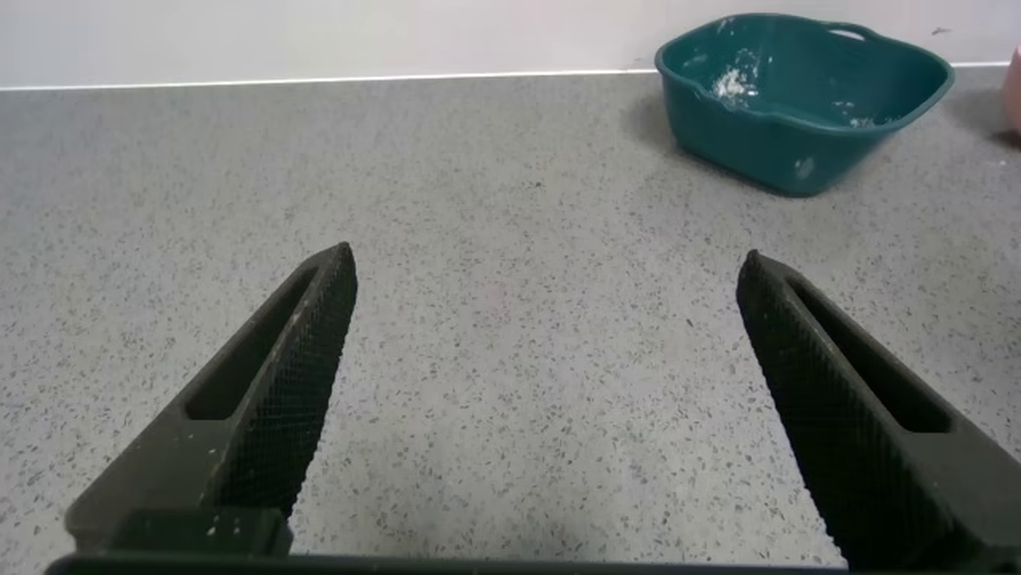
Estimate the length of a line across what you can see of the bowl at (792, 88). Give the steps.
Actual span ≈ 19.4 cm
Opposite edges: (660, 50), (888, 135)
Span in pixels = √((888 - 660)² + (135 - 50)²) = 243 px
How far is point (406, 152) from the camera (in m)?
0.505
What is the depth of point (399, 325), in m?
0.349
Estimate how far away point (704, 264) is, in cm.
38.2
